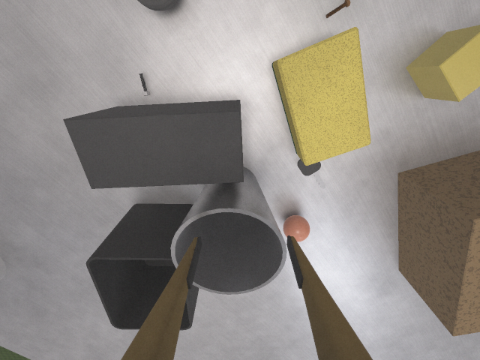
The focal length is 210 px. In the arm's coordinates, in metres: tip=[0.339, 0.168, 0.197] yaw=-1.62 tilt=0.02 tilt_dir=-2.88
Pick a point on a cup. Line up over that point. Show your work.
Cup: at (232, 238)
Where the gripper would land: (242, 176)
Gap right in the image ≈ -0.013 m
Gap up in the image ≈ -0.049 m
Image right, in the arm's axes = (cos(yaw), sin(yaw)) = (cos(-1.62), sin(-1.62)) = (-0.049, -0.999)
Image up, in the arm's axes = (-sin(yaw), cos(yaw)) = (0.999, -0.049)
Move = gap right × image right + gap up × image up = -0.013 × (-0.049, -0.999) + (-0.049) × (0.999, -0.049) = (-0.048, 0.015) m
Goal = tip + move = (0.339, 0.168) + (-0.048, 0.015) = (0.291, 0.183) m
Length of the move = √((-0.048)² + 0.015²) = 0.050 m
Already lined up (within 0.02 m)? 0.050 ≥ 0.02, so no
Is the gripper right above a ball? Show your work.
Ball: at (296, 227)
Where the gripper would land: (242, 176)
Gap right in the image ≈ 0.061 m
Gap up in the image ≈ -0.055 m
Image right, in the arm's axes = (cos(yaw), sin(yaw)) = (cos(-1.62), sin(-1.62)) = (-0.049, -0.999)
Image up, in the arm's axes = (-sin(yaw), cos(yaw)) = (0.999, -0.049)
Move = gap right × image right + gap up × image up = 0.061 × (-0.049, -0.999) + (-0.055) × (0.999, -0.049) = (-0.058, -0.058) m
Goal = tip + move = (0.339, 0.168) + (-0.058, -0.058) = (0.281, 0.110) m
Length of the move = √((-0.058)² + (-0.058)²) = 0.082 m
Lined up (within 0.02 m)? 0.082 ≥ 0.02, so no
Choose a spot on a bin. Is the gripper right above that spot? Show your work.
Bin: at (139, 279)
Where the gripper would land: (242, 176)
Gap right in the image ≈ -0.140 m
Gap up in the image ≈ -0.137 m
Image right, in the arm's axes = (cos(yaw), sin(yaw)) = (cos(-1.62), sin(-1.62)) = (-0.049, -0.999)
Image up, in the arm's axes = (-sin(yaw), cos(yaw)) = (0.999, -0.049)
Move = gap right × image right + gap up × image up = -0.140 × (-0.049, -0.999) + (-0.137) × (0.999, -0.049) = (-0.130, 0.147) m
Goal = tip + move = (0.339, 0.168) + (-0.130, 0.147) = (0.209, 0.315) m
Length of the move = √((-0.130)² + 0.147²) = 0.196 m
Lined up (within 0.02 m)? 0.196 ≥ 0.02, so no
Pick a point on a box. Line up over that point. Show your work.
Box: at (160, 144)
Where the gripper would land: (242, 176)
Gap right in the image ≈ -0.060 m
Gap up in the image ≈ 0.060 m
Image right, in the arm's axes = (cos(yaw), sin(yaw)) = (cos(-1.62), sin(-1.62)) = (-0.049, -0.999)
Image up, in the arm's axes = (-sin(yaw), cos(yaw)) = (0.999, -0.049)
Move = gap right × image right + gap up × image up = -0.060 × (-0.049, -0.999) + 0.060 × (0.999, -0.049) = (0.063, 0.057) m
Goal = tip + move = (0.339, 0.168) + (0.063, 0.057) = (0.402, 0.225) m
Length of the move = √(0.063² + 0.057²) = 0.085 m
Already lined up (within 0.02 m)? 0.085 ≥ 0.02, so no
